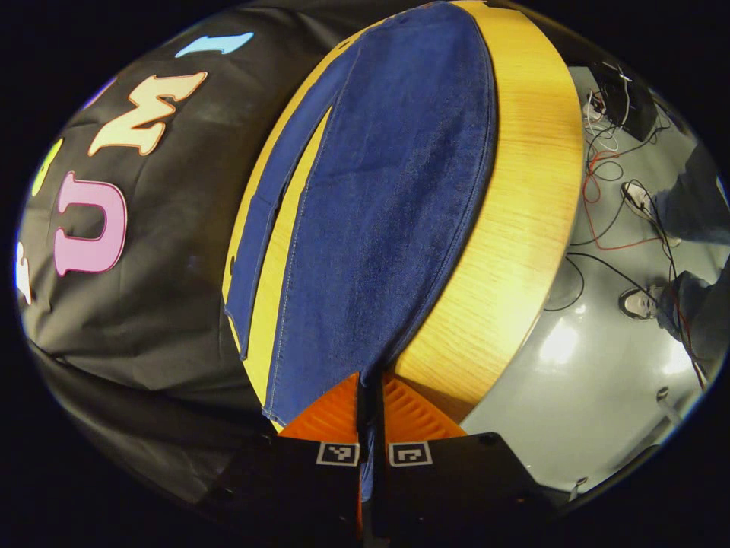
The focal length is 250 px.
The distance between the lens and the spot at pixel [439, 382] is 11.1 cm.
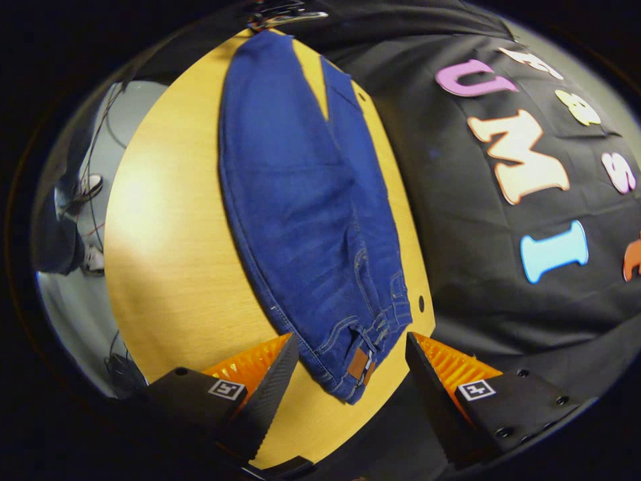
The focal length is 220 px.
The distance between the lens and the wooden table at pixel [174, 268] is 12.9 cm.
